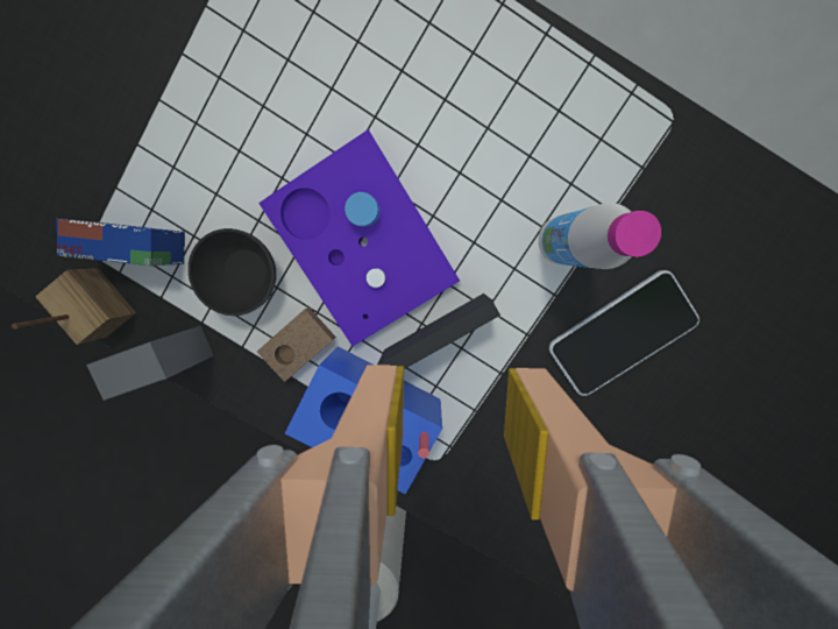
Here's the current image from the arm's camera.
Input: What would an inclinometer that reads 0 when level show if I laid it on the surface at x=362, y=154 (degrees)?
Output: 0°
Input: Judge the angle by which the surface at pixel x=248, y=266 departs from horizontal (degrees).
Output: 0°
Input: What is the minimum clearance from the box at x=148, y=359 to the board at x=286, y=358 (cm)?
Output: 5.7 cm
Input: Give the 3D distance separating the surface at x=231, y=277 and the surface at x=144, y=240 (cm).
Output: 8.4 cm
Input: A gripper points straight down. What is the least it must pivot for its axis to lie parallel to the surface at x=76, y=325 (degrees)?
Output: 90°
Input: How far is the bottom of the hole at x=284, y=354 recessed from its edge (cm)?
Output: 1.2 cm
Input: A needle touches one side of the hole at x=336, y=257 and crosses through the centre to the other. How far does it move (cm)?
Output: 1.7 cm
